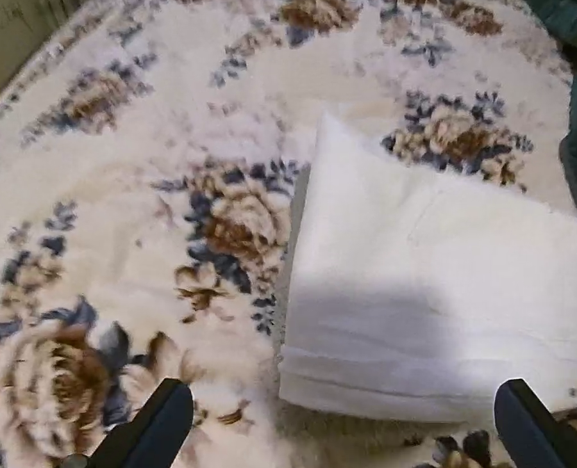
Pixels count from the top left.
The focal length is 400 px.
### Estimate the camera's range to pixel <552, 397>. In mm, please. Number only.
216

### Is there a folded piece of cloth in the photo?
Yes, there is.

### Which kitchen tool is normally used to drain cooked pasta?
A colander

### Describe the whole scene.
A folded white cloth lies on a pale fabric surface printed with brown and dark blue flowers. Dark gripper tips show at the lower left and lower right, and a bit of dark teal material is visible at the right edge.

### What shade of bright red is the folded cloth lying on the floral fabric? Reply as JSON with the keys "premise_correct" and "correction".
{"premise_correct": false, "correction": "The folded cloth is white, not bright red."}

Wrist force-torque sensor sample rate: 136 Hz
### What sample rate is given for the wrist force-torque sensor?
136 Hz

